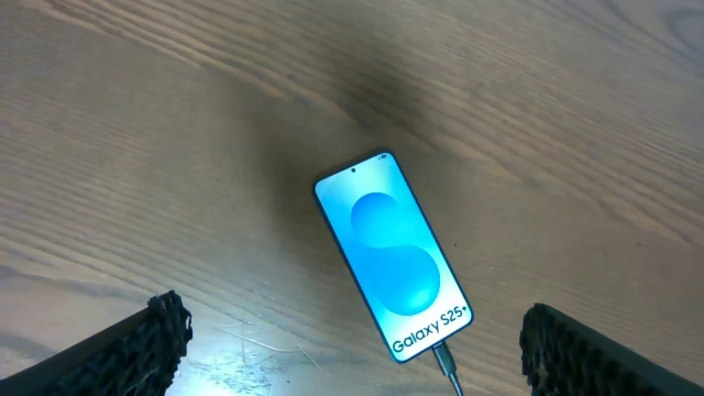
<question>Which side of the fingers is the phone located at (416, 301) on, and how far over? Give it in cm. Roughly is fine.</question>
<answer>5 cm to the right</answer>
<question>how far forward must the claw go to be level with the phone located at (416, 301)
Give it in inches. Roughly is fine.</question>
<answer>roughly 6 in</answer>
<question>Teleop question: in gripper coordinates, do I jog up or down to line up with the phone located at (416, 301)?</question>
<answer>down</answer>
